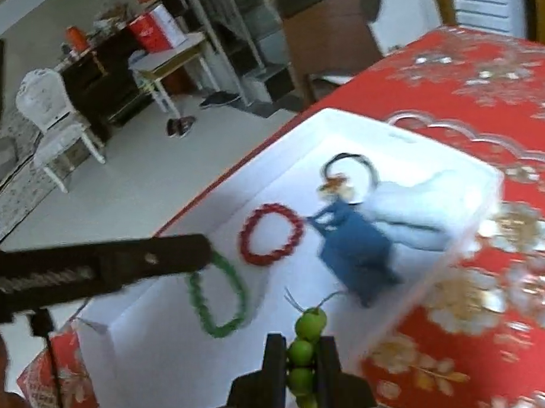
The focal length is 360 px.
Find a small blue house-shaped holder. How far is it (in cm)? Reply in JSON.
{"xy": [355, 250], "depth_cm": 22.1}
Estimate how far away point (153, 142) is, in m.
2.447
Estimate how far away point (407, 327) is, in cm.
23.1
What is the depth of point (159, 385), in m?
0.263
